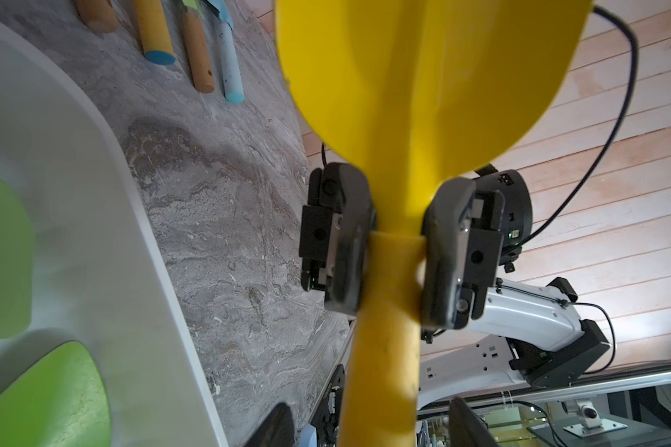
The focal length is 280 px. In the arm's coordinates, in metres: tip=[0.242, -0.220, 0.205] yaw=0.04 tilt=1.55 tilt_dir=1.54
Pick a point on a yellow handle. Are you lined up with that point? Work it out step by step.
Yellow handle: pixel (381, 388)
Where the gripper would land if lowered vertically: left of the picture
Offset right in the picture ≈ -0.010 m (measured parallel to the ground, though from here the point appears right of the landing spot)
Offset up in the picture ≈ 0.000 m
Picture right, in the arm's axes = (cos(yaw), sin(yaw)) = (cos(0.04), sin(0.04)) = (0.999, 0.040)
Picture up, in the arm's axes = (-sin(yaw), cos(yaw)) = (-0.040, 0.999)
Move = offset right × picture right + offset up × picture up = -0.010 × (0.999, 0.040) + 0.000 × (-0.040, 0.999) = (-0.010, 0.000) m
Goal = tip + move = (0.242, -0.220) + (-0.010, 0.000) = (0.232, -0.220) m
Distance to move = √((-0.010)² + 0.000²) = 0.010 m
Lined up (within 0.02 m)? 0.010 < 0.02, so yes
